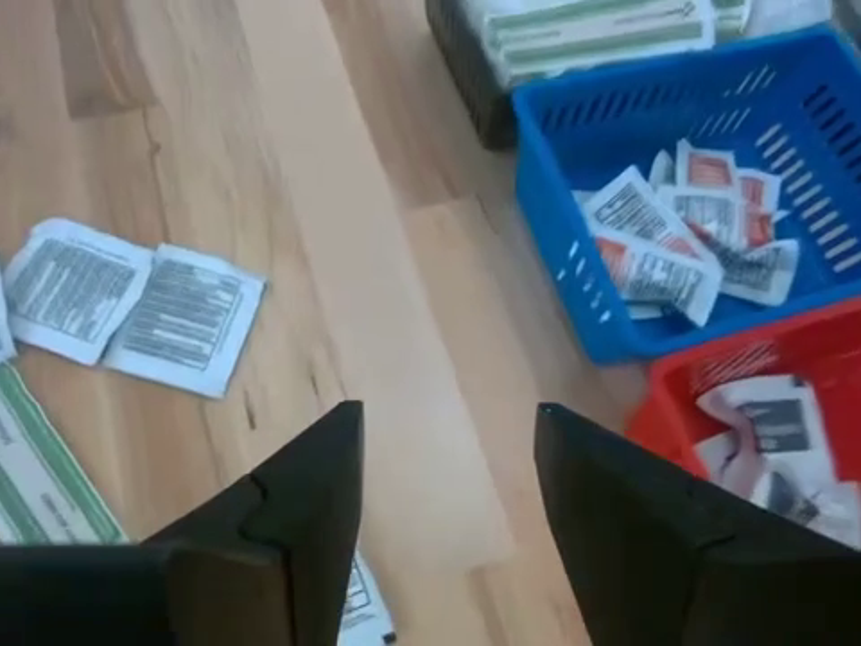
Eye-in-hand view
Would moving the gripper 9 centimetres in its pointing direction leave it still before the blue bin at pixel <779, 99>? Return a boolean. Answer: true
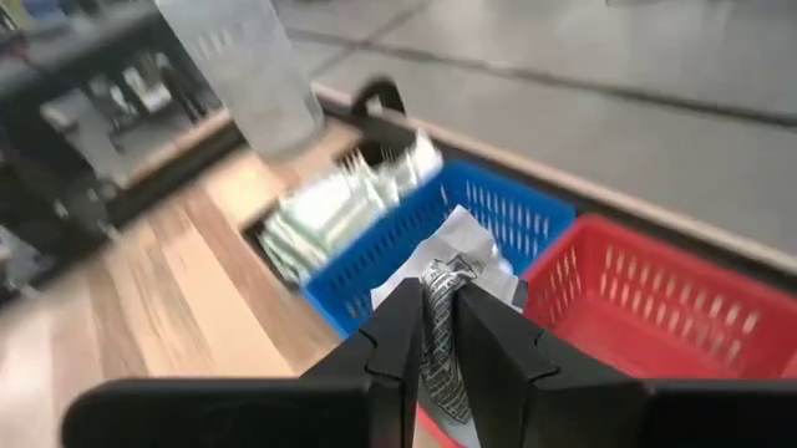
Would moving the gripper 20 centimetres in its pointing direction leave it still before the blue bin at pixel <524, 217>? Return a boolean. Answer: false
